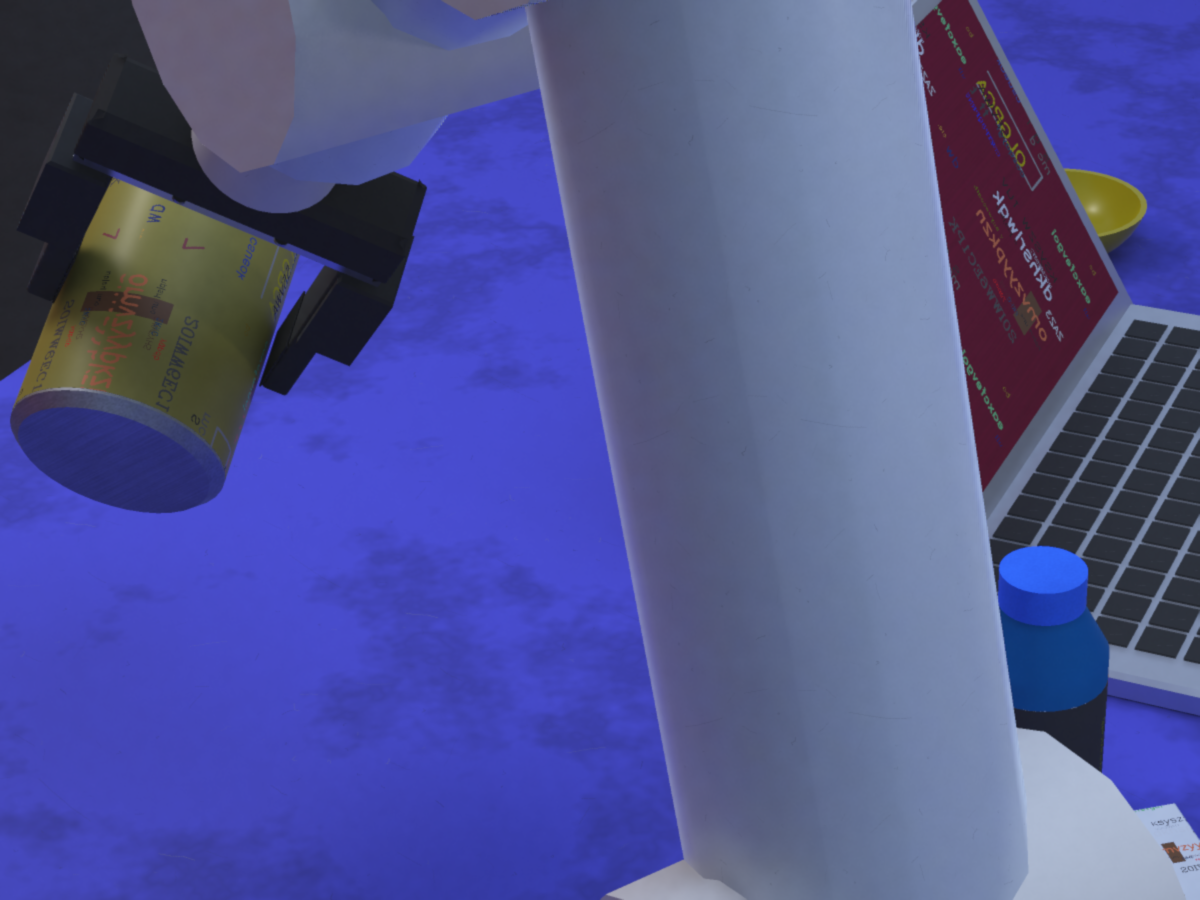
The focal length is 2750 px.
closer one (the can at (151, 354), the surface at (377, 631)): the can at (151, 354)
the surface at (318, 219) vs the surface at (994, 416) nearer: the surface at (318, 219)
which farther the surface at (474, 210) vs the surface at (993, 504): the surface at (474, 210)
